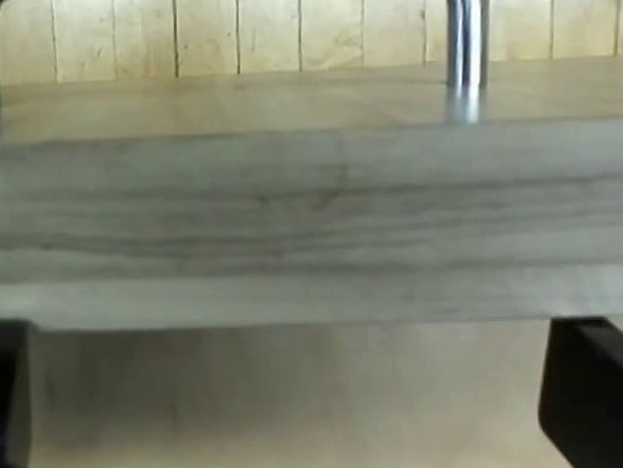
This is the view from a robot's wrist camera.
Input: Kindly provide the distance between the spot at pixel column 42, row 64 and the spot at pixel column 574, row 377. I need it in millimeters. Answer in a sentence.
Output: The 3D distance between the spot at pixel column 42, row 64 and the spot at pixel column 574, row 377 comes to 805 mm.
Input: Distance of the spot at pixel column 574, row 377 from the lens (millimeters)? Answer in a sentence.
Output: The estimated depth of the spot at pixel column 574, row 377 from the camera is 164 mm.
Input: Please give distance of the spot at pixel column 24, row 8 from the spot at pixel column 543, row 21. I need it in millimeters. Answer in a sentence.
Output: The real-world distance between the spot at pixel column 24, row 8 and the spot at pixel column 543, row 21 is approximately 478 mm.
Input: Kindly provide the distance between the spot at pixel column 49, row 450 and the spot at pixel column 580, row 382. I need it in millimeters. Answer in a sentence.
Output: The distance of the spot at pixel column 49, row 450 from the spot at pixel column 580, row 382 is about 148 mm.
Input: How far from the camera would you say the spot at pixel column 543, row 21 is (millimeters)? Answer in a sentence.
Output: From where the picture was taken, the spot at pixel column 543, row 21 is about 955 mm away.
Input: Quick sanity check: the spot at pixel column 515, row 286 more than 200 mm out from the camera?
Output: no
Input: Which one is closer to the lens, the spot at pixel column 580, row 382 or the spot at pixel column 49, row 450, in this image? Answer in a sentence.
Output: Measured from the camera, the closer of the spot at pixel column 580, row 382 and the spot at pixel column 49, row 450 is the spot at pixel column 580, row 382.
